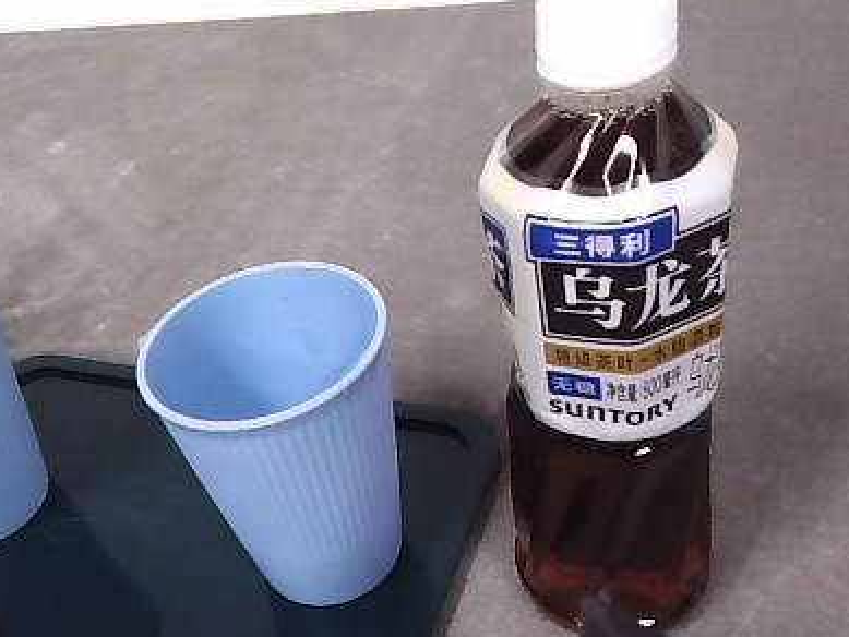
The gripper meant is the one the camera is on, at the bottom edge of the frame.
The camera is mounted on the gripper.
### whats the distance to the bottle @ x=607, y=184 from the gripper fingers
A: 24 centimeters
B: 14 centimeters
B

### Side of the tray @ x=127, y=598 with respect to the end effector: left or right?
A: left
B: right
A

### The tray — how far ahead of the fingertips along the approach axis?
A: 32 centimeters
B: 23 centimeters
B

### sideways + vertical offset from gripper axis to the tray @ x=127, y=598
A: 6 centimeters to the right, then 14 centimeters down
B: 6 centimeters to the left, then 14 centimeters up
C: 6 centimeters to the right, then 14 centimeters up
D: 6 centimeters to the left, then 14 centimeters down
D

